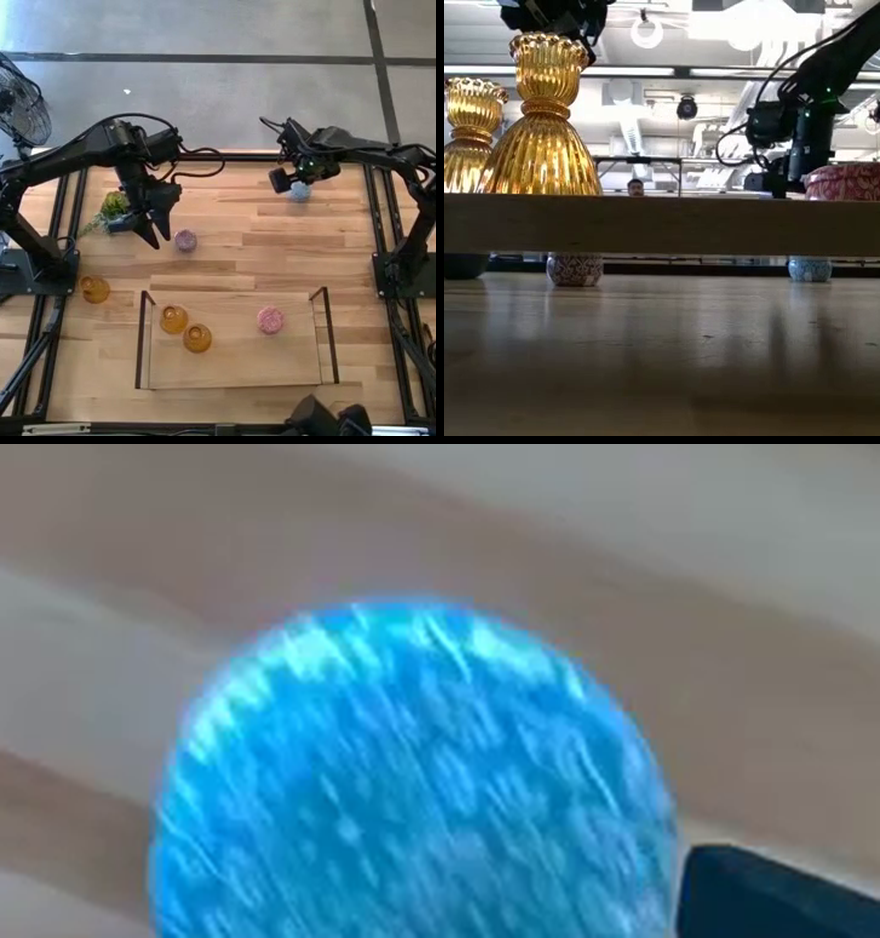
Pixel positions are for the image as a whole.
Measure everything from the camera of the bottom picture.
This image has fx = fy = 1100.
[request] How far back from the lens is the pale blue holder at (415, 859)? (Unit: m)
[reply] It's about 0.125 m away.
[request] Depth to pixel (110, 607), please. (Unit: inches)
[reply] Depth: 6.2 in.
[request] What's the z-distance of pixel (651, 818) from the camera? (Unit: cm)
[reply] Estimated at 13.4 cm.
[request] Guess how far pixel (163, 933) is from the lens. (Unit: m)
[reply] 0.124 m from the camera.
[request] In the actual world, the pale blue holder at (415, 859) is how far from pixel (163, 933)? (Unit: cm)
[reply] ~3.0 cm
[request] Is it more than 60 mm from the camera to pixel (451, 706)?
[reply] Yes
